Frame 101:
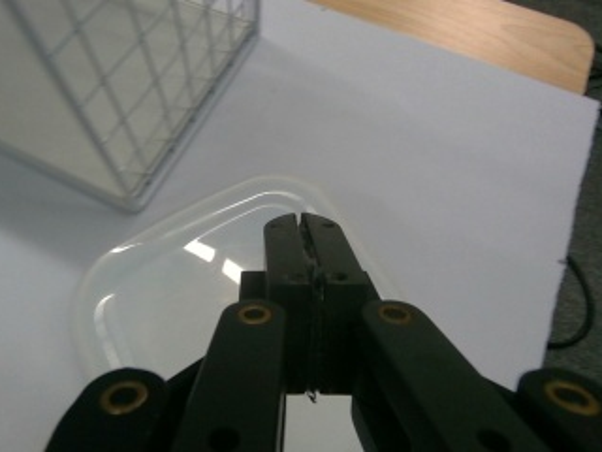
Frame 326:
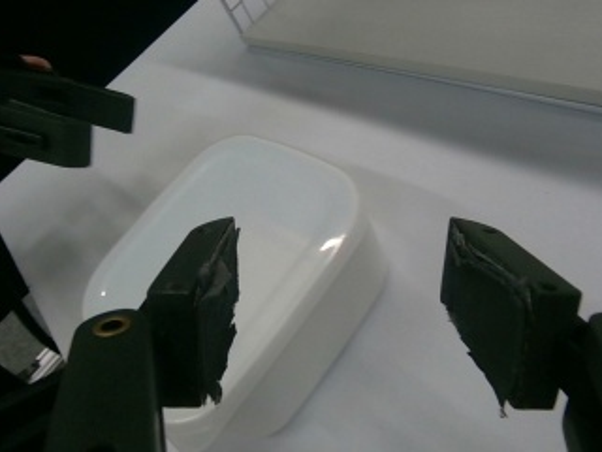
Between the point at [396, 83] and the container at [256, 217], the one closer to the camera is the container at [256, 217].
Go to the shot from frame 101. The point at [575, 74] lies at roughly 32.1 centimeters from the camera.
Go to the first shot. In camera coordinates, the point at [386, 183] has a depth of 25.6 centimeters.
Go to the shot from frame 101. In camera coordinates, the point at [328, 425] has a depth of 20.2 centimeters.
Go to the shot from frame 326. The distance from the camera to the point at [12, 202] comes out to 42.2 centimeters.
